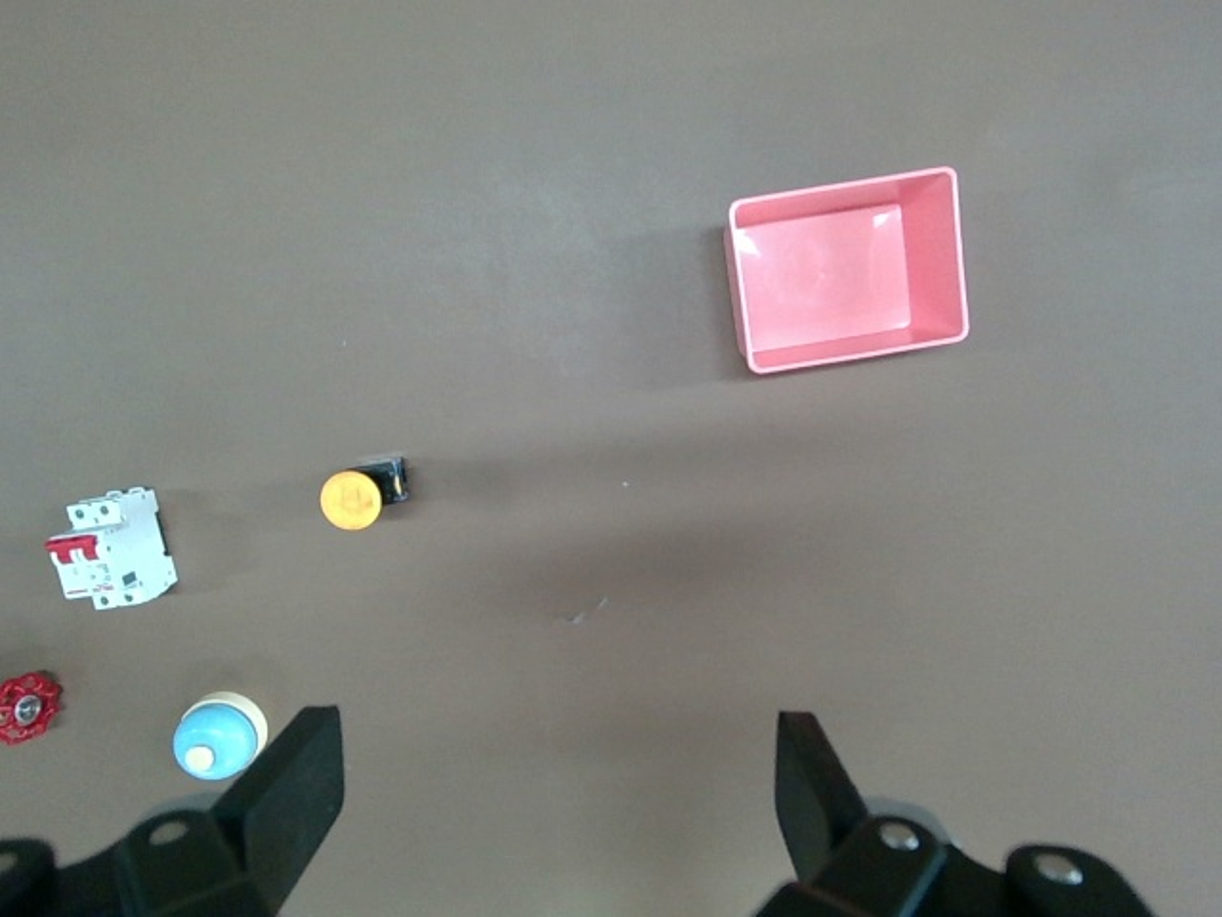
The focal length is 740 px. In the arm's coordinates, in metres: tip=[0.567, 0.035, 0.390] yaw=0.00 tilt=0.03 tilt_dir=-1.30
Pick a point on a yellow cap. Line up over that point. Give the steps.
Yellow cap: at (350, 497)
Where the gripper would land: (592, 465)
Gap right in the image ≈ -0.154 m
Gap up in the image ≈ -0.007 m
Image right, in the arm's axes = (cos(yaw), sin(yaw)) = (cos(0.00), sin(0.00)) = (1.000, 0.000)
Image up, in the arm's axes = (-sin(yaw), cos(yaw)) = (0.000, 1.000)
Move = gap right * image right + gap up * image up = -0.154 * (1.000, 0.000) + (-0.007) * (0.000, 1.000) = (-0.154, -0.007) m
New position = tip + move = (0.567, 0.035) + (-0.154, -0.007) = (0.413, 0.028) m
Distance to move = sqrt((-0.154)^2 + (-0.007)^2) = 0.154 m
Lined up to begin with (within 0.02 m)? 0.154 >= 0.02, so no
